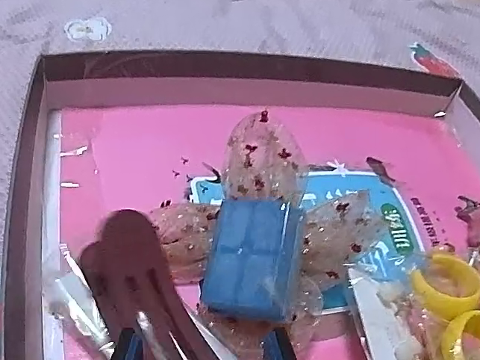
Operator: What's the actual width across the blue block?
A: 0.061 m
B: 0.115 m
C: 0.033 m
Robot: C
